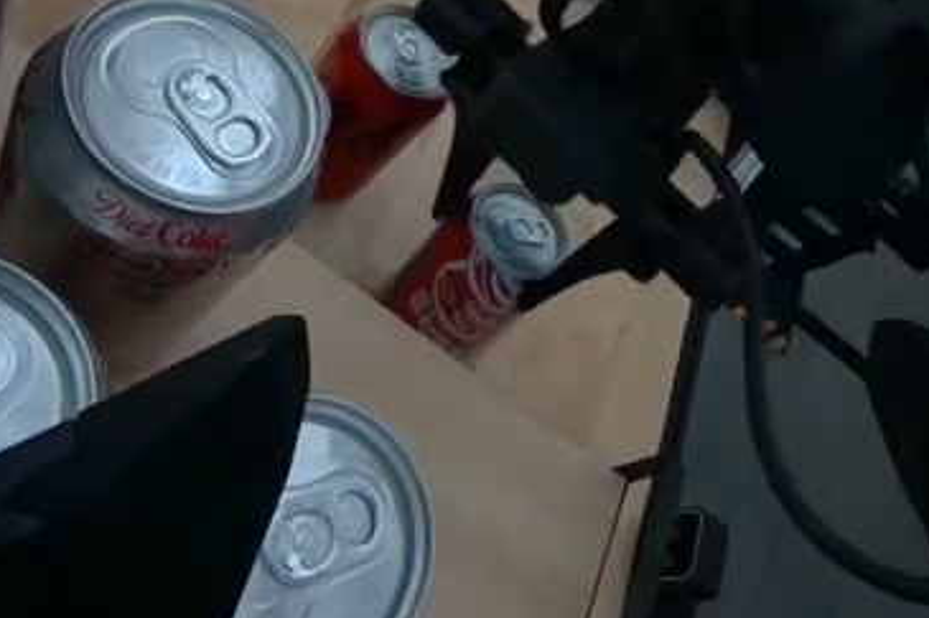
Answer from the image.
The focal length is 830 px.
Looking through the wrist camera, the vertical separation between the gripper's forward line and the Diet Coke near column 174, row 133 is 1.4 centimetres up.
In the gripper's forward direction, the gap from the tips to the Diet Coke near column 174, row 133 measures 6.4 centimetres.
Measured left/right from the fingertips, the Diet Coke near column 174, row 133 sits 8.0 centimetres to the left.
